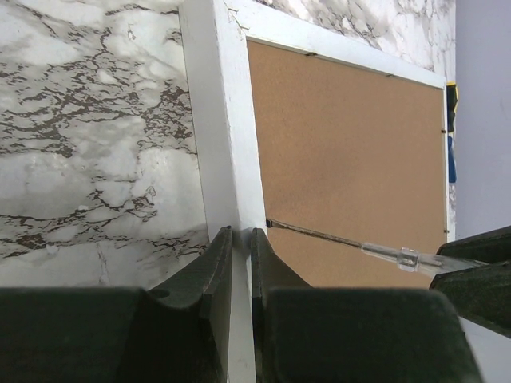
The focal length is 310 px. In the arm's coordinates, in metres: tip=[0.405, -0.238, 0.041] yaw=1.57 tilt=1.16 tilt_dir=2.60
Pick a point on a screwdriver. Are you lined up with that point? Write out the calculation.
Screwdriver: pixel (412, 261)
Spot straight below the gripper: (243, 234)
Offset right in the picture ≈ 0.030 m
Offset up in the picture ≈ -0.009 m
Picture right, in the arm's axes = (cos(yaw), sin(yaw)) = (cos(1.57), sin(1.57)) = (0.001, 1.000)
Picture up, in the arm's axes = (-sin(yaw), cos(yaw)) = (-1.000, 0.001)
Move = offset right × picture right + offset up × picture up = 0.030 × (0.001, 1.000) + (-0.009) × (-1.000, 0.001) = (0.009, 0.030) m
New position = tip + move = (0.405, -0.238) + (0.009, 0.030) = (0.414, -0.208) m
Distance to move = √(0.009² + 0.030²) = 0.031 m
Lined up (within 0.02 m)? 0.031 ≥ 0.02, so no
